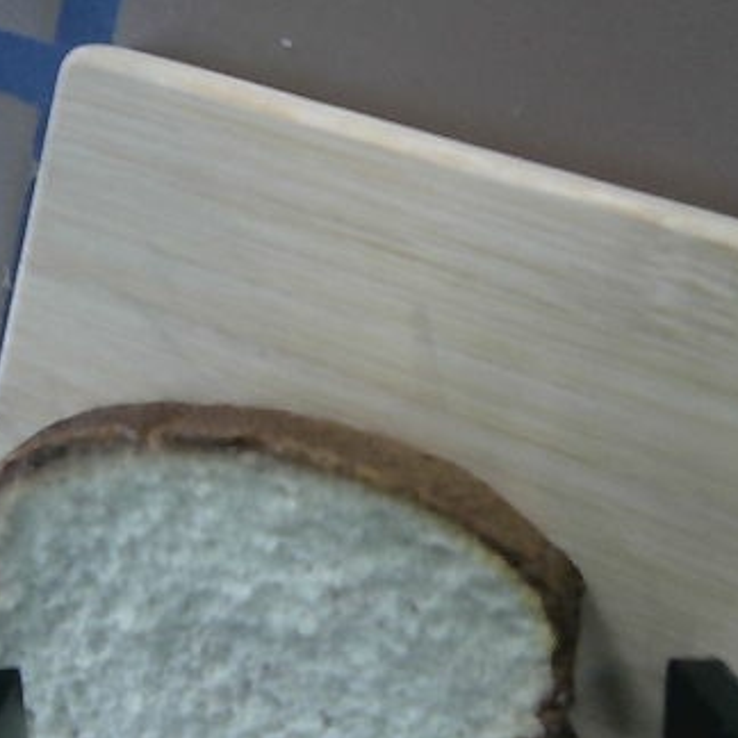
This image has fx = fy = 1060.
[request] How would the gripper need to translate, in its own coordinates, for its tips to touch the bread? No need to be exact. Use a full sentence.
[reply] To land the fingertips on the bread, translate the gripper 1 cm to the left, 1 cm up and 1 cm back.
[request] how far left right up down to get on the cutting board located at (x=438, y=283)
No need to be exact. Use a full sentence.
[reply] Aligning the claw with the cutting board in the end effector's frame takes 1 cm to the right and 6 cm up.
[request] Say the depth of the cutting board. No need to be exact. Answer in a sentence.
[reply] The distance from the camera to the cutting board comes out to 15 cm.
